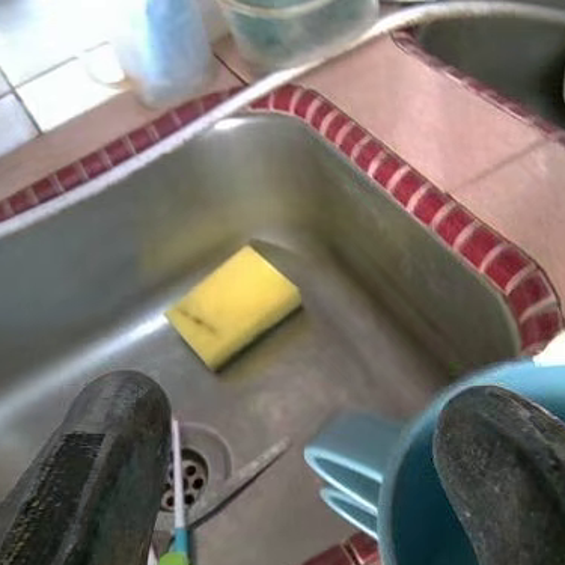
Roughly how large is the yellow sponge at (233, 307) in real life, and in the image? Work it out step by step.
Real size ≈ 9.3 cm
Edges: (189, 344), (278, 271)
Apparent size = √((278 − 189)² + (344 − 271)²) = 115 px
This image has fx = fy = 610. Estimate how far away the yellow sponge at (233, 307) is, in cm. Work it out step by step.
Depth = focal length × real size / apparent size = 610 × 9.3 / 115 = 49.3 cm
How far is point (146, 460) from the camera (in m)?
0.089
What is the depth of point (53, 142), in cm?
46.0
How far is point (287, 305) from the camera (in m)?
0.488
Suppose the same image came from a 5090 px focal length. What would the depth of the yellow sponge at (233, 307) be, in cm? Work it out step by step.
Depth = focal length × real size / apparent size = 5090 × 9.3 / 115 = 411.6 cm
